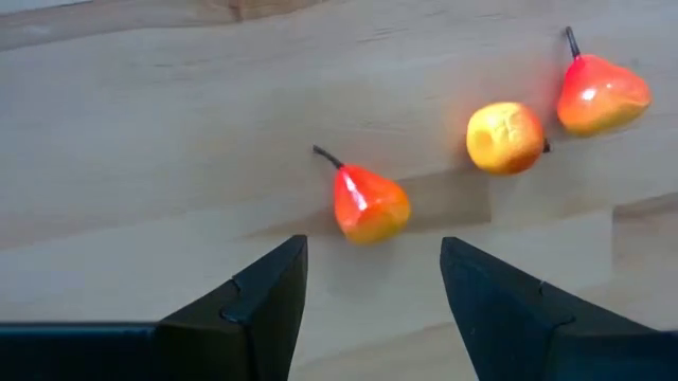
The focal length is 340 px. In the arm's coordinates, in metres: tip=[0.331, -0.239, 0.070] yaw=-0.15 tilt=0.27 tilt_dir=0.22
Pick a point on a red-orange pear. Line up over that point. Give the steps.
Red-orange pear: pixel (369, 204)
Where the gripper would land: (347, 223)
Offset right in the image ≈ 0.008 m
Offset up in the image ≈ 0.007 m
Image right, in the arm's axes = (cos(yaw), sin(yaw)) = (cos(-0.15), sin(-0.15)) = (0.989, -0.149)
Image up, in the arm's axes = (-sin(yaw), cos(yaw)) = (0.149, 0.989)
Move = offset right × image right + offset up × image up = 0.008 × (0.989, -0.149) + 0.007 × (0.149, 0.989) = (0.009, 0.006) m
Goal = tip + move = (0.331, -0.239) + (0.009, 0.006) = (0.340, -0.233) m
Distance to move = √(0.009² + 0.006²) = 0.011 m
Lined up before the move (within 0.02 m)? 0.011 < 0.02, so yes
